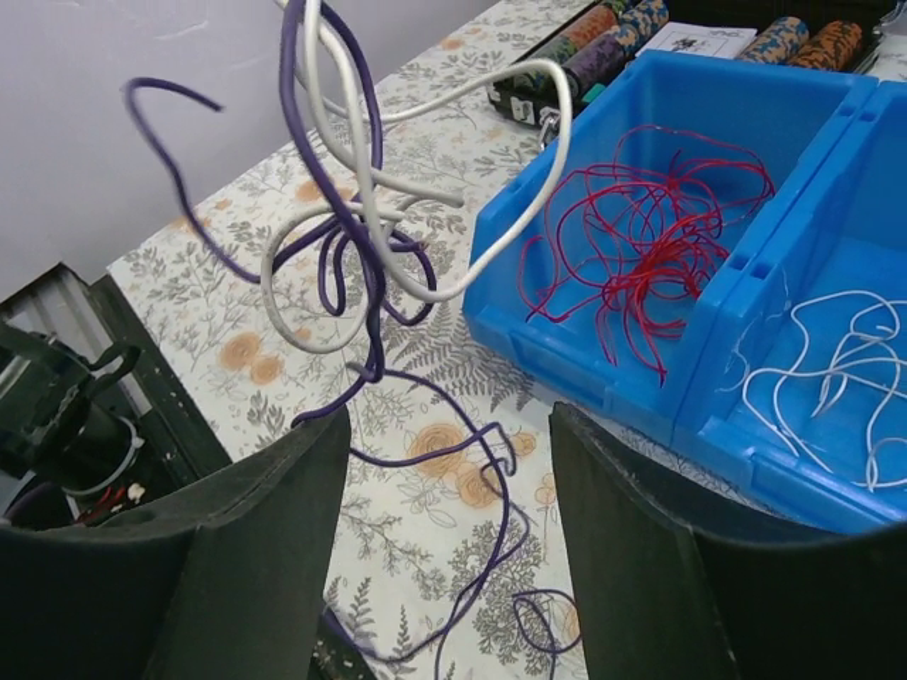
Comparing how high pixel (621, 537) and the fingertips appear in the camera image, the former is lower.
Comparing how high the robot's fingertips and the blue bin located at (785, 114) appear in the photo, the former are lower.
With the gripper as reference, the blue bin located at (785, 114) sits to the right.
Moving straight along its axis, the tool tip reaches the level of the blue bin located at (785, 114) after 27.0 centimeters.
